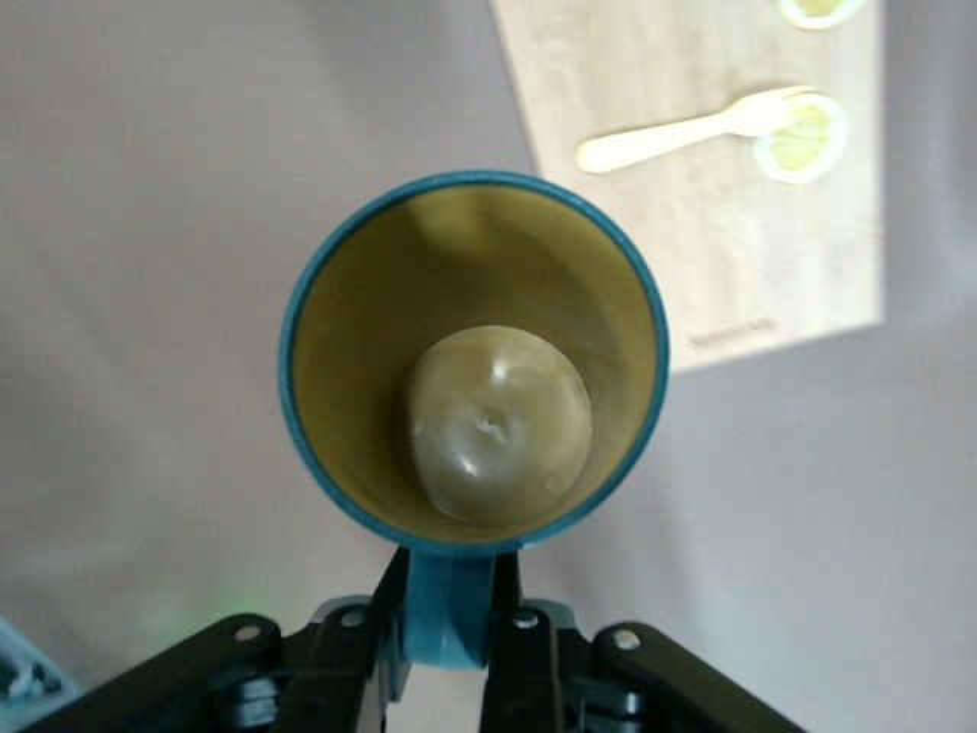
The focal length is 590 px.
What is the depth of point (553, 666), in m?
0.100
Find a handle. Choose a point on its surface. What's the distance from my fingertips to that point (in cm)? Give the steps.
Where the fingertips would meet: pixel (456, 596), depth: about 16.4 cm
Handle: pixel (605, 153), depth: about 42.5 cm
Ahead = object depth - fingertip depth = 42.5 - 16.4 = 26.1 cm
Right of the fingertips: about 9.1 cm
Down from the fingertips: about -22.0 cm
Straight-line distance = sqrt(ahead^2 + right^2 + down^2) = sqrt(26.1^2 + 9.1^2 + (-22.0)^2) = 35.3 cm
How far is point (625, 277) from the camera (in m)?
0.116
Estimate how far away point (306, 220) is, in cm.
47.2
